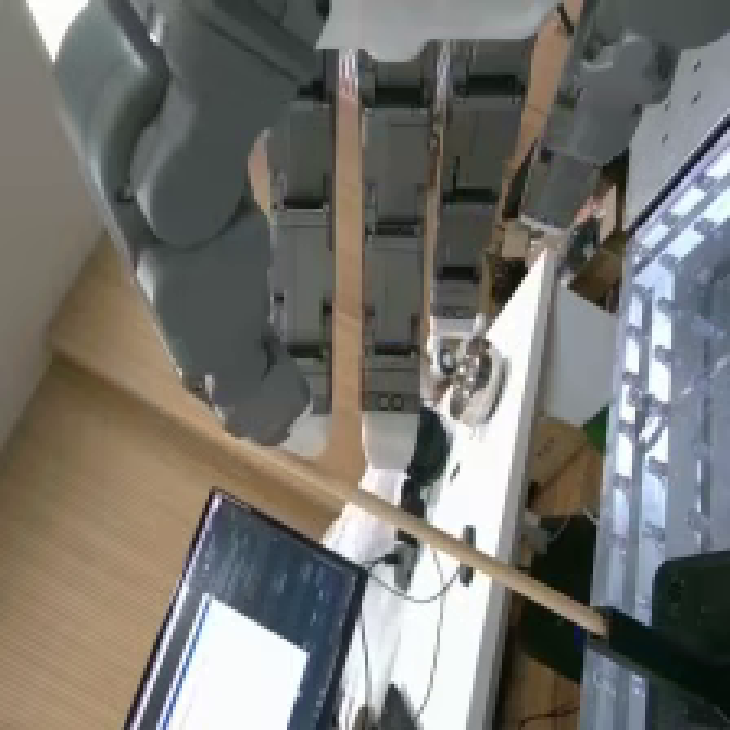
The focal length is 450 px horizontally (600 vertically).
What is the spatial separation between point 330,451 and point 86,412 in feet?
4.606

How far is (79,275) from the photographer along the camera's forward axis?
252.1 centimetres

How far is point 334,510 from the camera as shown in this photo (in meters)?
2.473

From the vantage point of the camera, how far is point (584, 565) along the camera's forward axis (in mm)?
777

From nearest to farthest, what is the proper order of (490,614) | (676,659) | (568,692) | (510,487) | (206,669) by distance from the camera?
(676,659), (490,614), (510,487), (206,669), (568,692)

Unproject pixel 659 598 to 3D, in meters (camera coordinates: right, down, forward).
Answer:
(0.118, 0.072, 0.180)

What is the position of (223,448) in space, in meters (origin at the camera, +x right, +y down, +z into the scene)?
(-0.815, 0.355, 2.481)

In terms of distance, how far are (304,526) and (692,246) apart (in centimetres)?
244.6

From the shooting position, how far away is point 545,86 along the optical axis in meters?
2.555

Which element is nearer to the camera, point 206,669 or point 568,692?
point 206,669

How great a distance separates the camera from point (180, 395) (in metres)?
2.412

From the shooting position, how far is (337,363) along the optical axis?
2620 mm

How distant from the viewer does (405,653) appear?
0.715 m

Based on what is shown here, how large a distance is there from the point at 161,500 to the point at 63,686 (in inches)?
29.65

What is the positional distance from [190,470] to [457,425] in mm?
2089

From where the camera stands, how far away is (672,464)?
21.3cm
